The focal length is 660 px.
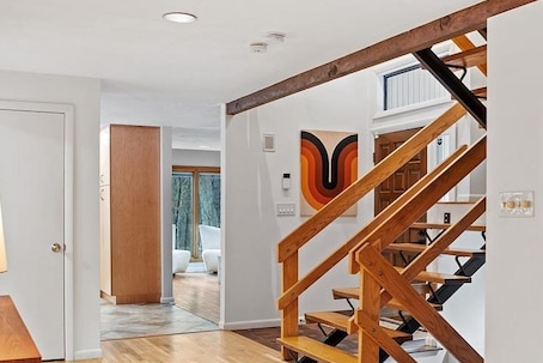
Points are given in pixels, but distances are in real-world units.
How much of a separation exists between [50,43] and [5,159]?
1.26m

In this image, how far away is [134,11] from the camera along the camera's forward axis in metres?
3.61

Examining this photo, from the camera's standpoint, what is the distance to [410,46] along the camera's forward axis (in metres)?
3.96

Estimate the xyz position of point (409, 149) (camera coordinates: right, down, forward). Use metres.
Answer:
(1.15, -0.27, 5.46)

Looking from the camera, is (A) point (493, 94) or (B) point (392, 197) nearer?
(A) point (493, 94)

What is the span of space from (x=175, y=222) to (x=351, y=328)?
31.6ft

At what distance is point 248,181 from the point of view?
6.66 m

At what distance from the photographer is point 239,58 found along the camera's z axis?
15.4 feet

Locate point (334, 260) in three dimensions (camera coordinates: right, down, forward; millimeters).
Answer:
(495, 622, 5148)

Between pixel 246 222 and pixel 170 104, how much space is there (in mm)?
1477

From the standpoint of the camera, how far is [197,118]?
7910 millimetres

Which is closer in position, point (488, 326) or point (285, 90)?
point (488, 326)

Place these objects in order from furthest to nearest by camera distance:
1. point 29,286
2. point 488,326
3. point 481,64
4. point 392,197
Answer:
point 392,197 > point 29,286 > point 481,64 > point 488,326

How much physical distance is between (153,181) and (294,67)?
407 cm

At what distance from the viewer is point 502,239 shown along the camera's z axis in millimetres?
3242

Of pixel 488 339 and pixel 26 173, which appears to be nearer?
pixel 488 339

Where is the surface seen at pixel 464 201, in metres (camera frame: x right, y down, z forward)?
(1.78, 0.19, 6.04)

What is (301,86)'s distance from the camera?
5290 mm

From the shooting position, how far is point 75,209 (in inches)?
211

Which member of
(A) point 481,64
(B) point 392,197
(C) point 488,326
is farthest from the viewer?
(B) point 392,197

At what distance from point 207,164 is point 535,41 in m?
10.6

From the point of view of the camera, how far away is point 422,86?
671cm

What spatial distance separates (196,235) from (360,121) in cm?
706
